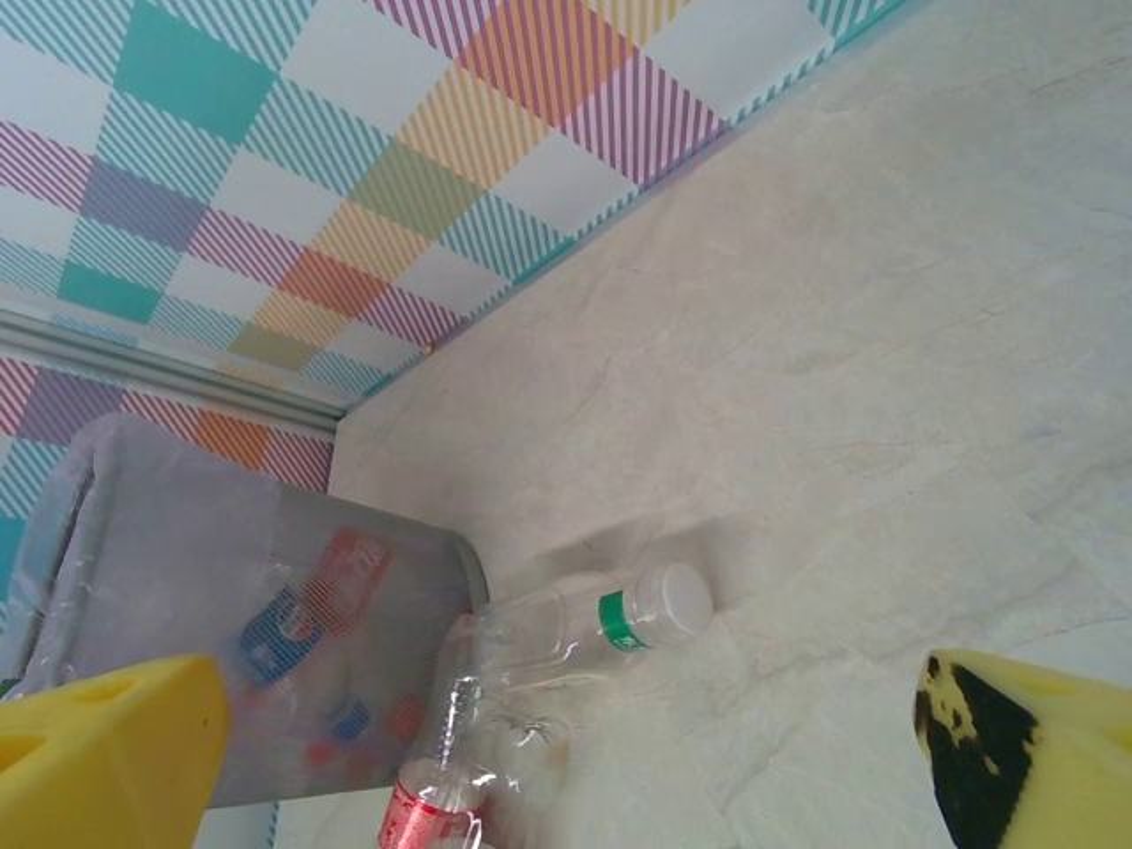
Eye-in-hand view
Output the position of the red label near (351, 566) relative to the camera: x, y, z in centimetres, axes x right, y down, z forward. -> (-14.6, 9.9, 49.0)
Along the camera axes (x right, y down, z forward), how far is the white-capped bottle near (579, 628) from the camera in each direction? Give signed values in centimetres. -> (1.2, 11.4, 39.4)
